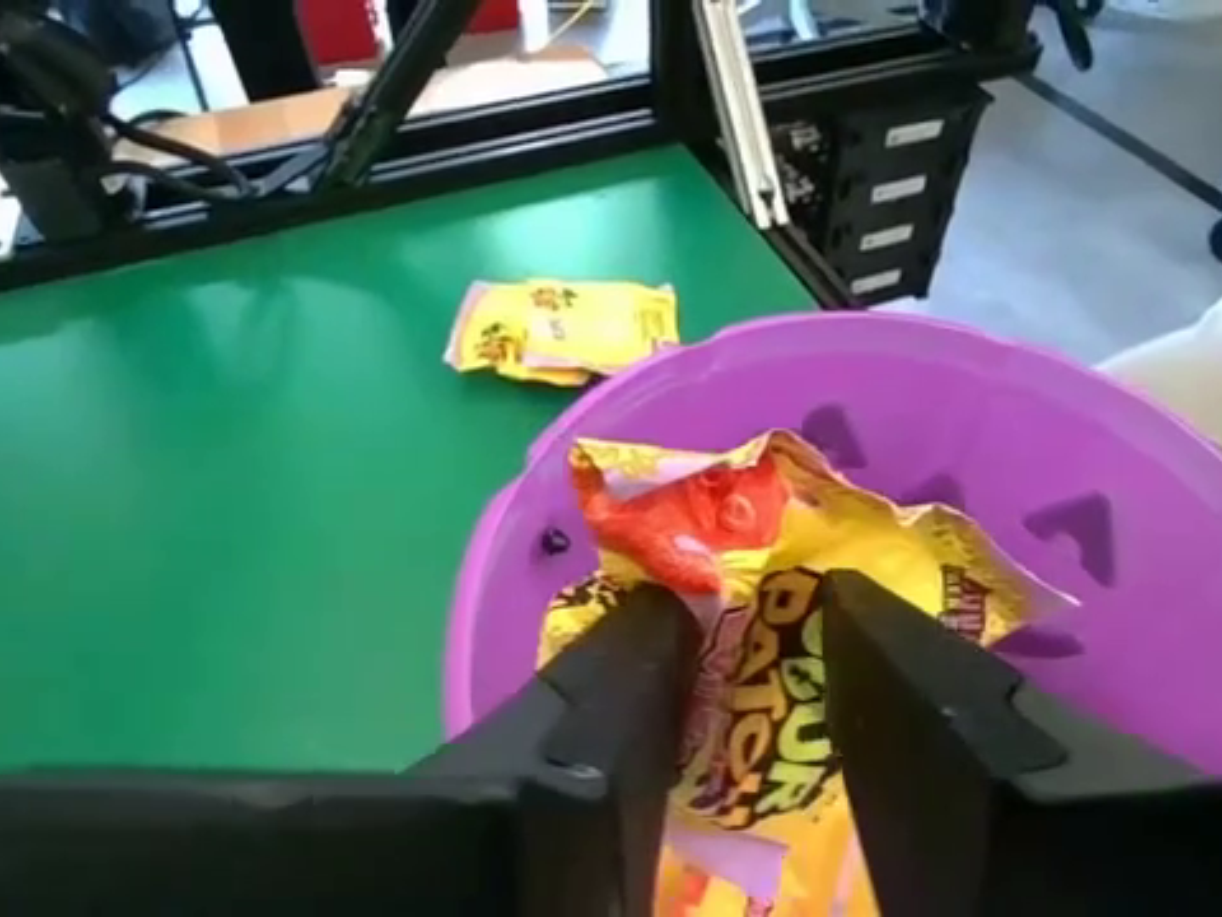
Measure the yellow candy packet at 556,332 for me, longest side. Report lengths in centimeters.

10.9 centimetres

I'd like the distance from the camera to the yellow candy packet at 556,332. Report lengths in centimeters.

39.2 centimetres

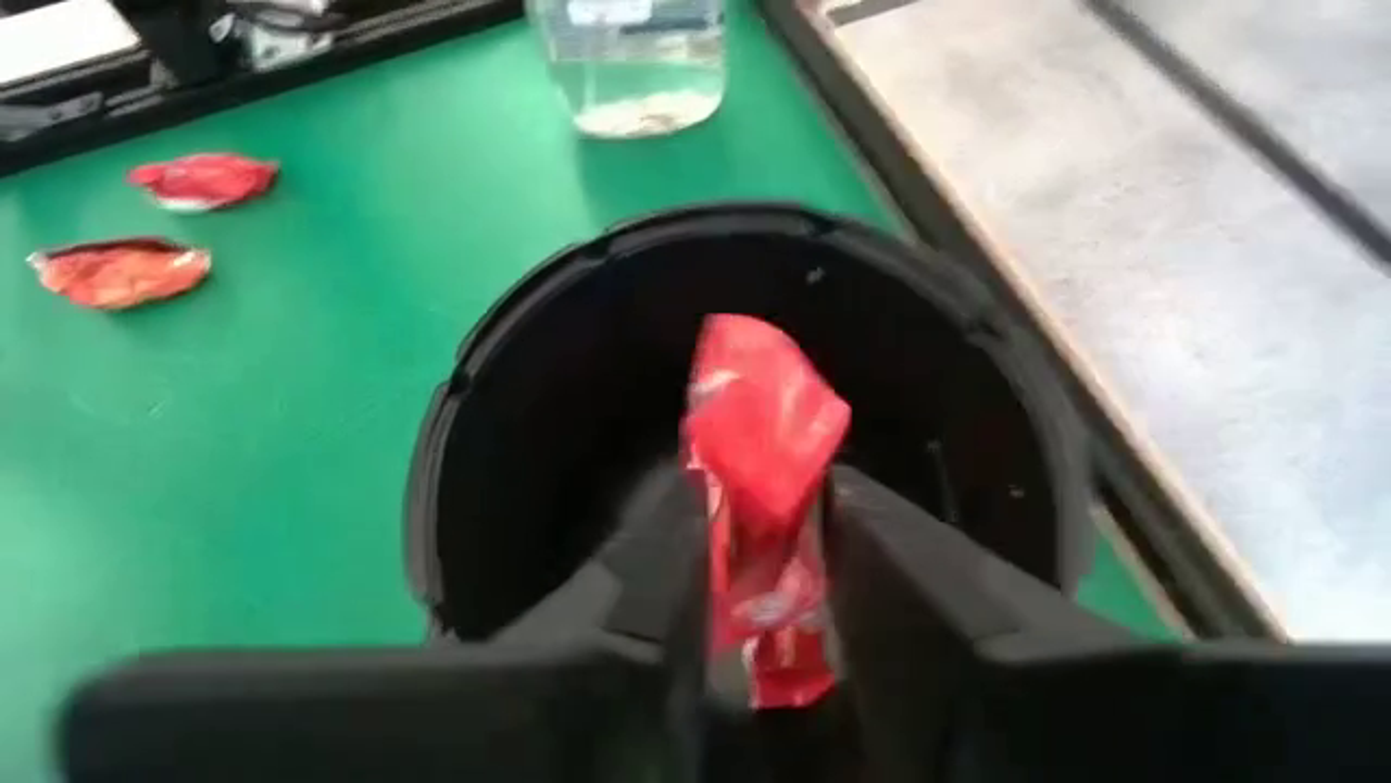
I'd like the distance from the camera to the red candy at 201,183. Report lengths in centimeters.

41.3 centimetres

